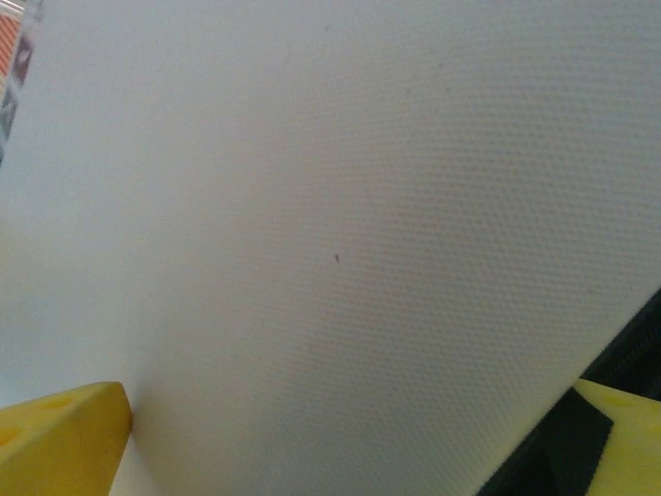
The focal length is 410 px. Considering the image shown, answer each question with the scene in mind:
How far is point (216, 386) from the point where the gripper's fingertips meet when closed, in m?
0.027

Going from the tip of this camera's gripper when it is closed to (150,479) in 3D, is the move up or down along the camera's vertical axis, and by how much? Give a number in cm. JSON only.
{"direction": "down", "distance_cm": 2.5}

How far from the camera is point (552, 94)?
0.067 metres

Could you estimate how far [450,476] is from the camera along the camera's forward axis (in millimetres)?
78

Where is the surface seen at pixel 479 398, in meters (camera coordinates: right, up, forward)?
(0.028, -0.027, 0.073)

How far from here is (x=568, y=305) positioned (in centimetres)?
6.8

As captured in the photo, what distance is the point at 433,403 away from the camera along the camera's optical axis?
0.244 ft

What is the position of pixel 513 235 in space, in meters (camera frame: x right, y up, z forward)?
(0.032, 0.002, 0.069)

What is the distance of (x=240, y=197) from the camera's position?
9.3 cm

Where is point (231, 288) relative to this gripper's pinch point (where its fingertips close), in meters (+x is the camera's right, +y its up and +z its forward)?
(-0.023, 0.026, 0.000)

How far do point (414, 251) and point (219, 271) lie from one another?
0.046 metres

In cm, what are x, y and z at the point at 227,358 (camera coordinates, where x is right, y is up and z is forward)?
(-2.2, -2.5, 9.2)

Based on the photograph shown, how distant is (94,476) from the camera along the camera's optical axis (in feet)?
0.268

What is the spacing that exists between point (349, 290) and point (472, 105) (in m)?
0.040

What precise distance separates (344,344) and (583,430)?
48mm

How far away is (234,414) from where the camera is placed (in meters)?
0.091

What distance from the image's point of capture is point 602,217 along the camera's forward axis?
0.066 metres

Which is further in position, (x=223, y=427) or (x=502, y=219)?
(x=223, y=427)

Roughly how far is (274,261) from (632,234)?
0.213 ft

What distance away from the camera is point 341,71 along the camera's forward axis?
0.271ft

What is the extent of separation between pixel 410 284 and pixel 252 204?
1.57 inches

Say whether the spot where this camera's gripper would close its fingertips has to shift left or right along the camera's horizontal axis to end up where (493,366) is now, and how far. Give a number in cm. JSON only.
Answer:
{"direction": "right", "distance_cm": 2.8}

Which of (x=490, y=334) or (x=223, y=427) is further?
(x=223, y=427)

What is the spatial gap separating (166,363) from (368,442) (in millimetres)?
55

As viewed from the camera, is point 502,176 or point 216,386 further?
point 216,386
